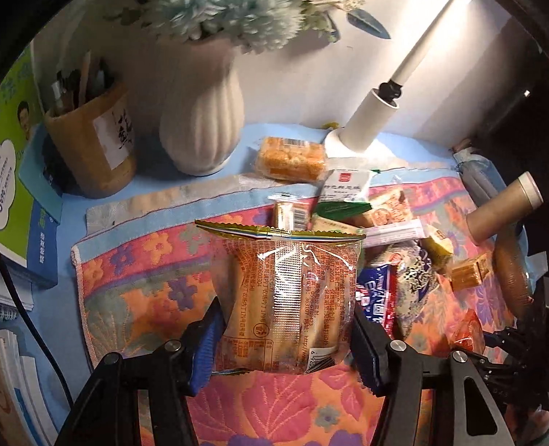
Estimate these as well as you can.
What is the depth value of the point at (243, 321)? Use centimetres.
=> 8
What's the distance to the point at (282, 314) from the camera position? Use centimetres.
=> 8
What's the difference between how far the point at (427, 154) is and how far the point at (445, 285) is from the camera? Use centimetres.
=> 19
Say how far the point at (253, 351) is from the point at (445, 285). Use centimetres.
=> 33
